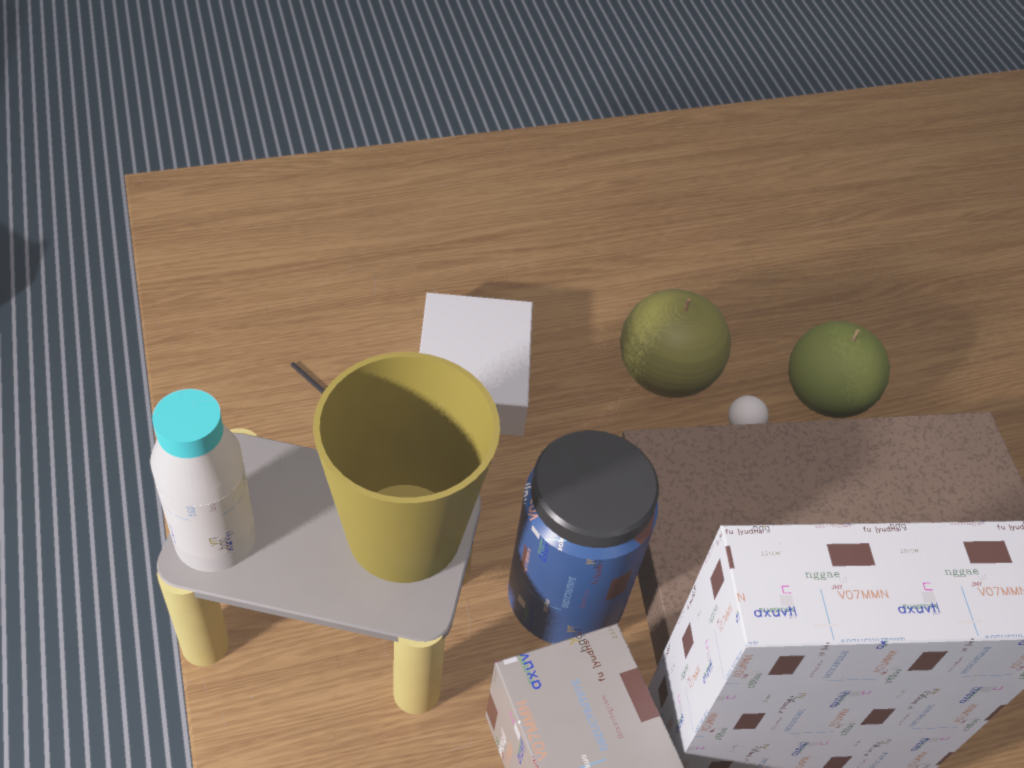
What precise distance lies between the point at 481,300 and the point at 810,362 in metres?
0.229

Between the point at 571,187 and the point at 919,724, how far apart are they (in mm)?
515

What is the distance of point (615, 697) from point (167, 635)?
1.014 metres

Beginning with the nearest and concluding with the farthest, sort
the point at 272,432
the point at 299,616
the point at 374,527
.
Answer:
the point at 374,527 → the point at 299,616 → the point at 272,432

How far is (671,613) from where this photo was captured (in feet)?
2.141

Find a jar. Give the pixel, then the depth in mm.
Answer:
[581,534], 577 mm

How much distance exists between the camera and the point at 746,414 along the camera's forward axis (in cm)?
76.7

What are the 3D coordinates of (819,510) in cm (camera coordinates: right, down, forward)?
(19.1, 7.9, 70.5)

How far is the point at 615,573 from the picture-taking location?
1.991 ft

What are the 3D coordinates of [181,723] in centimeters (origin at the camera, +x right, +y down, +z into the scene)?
(-40.4, 41.5, 138.6)

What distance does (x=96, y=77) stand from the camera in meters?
2.112

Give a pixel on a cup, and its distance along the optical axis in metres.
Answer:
[405,452], 0.609 metres

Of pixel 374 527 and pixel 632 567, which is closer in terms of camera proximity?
pixel 374 527

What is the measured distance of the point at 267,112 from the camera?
2093 mm

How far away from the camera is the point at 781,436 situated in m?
0.738

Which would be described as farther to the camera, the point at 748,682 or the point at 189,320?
the point at 189,320

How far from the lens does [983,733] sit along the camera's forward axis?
0.667 metres

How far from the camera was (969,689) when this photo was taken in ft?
1.737

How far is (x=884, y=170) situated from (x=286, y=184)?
0.505m
